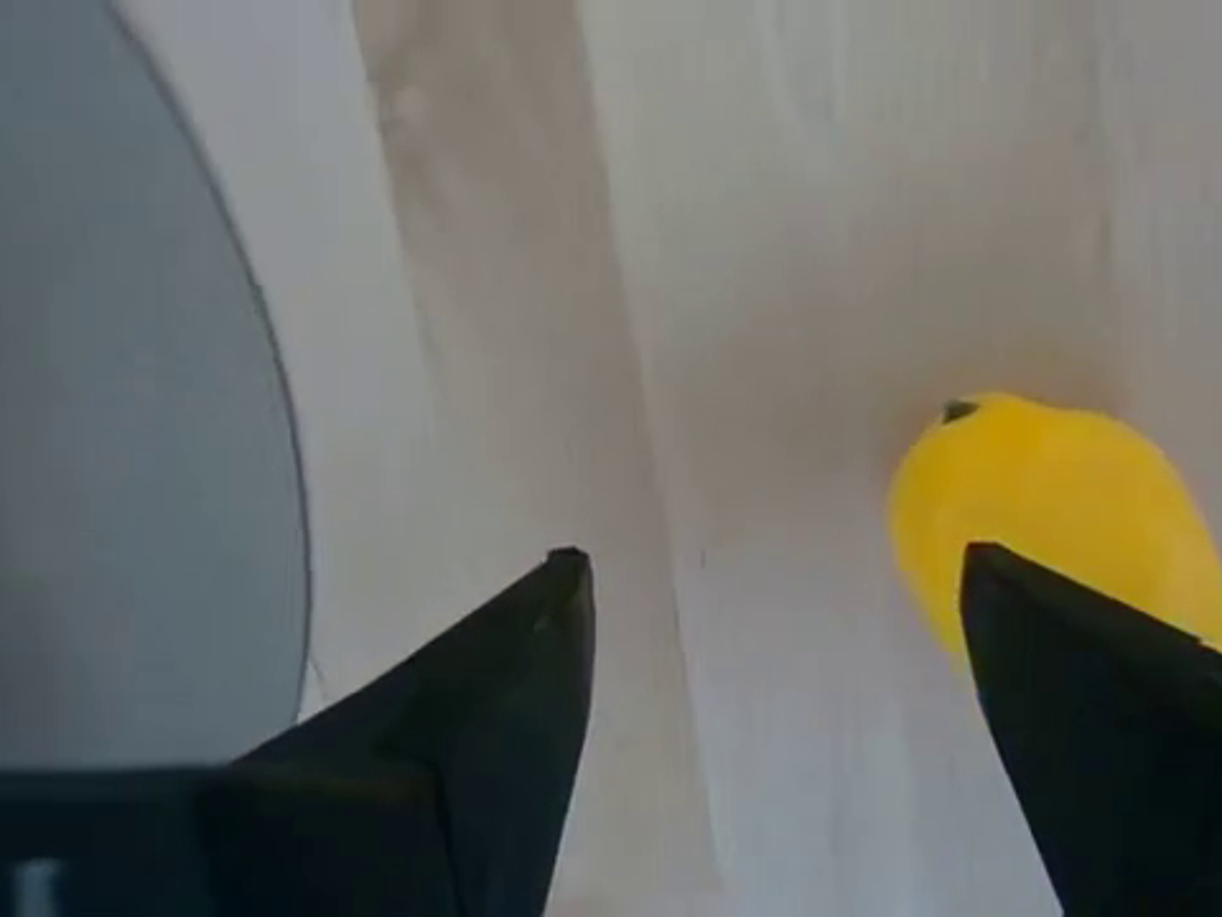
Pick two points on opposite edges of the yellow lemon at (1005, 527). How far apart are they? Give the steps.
Actual size ≈ 5.4 cm
Opposite edges: (889, 529), (1205, 526)
Size in the image = √((1205 − 889)² + (529 − 526)²) = 316 px
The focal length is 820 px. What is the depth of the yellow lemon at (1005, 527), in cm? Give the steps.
Distance from the camera = focal length × actual size / size in the image = 820 × 5.4 / 316 = 14.0 cm
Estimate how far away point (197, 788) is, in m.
0.035
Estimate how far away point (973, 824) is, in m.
0.178
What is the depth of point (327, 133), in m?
0.178
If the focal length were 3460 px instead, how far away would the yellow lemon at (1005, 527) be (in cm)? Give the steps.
Distance from the camera = focal length × actual size / size in the image = 3460 × 5.4 / 316 = 59.1 cm
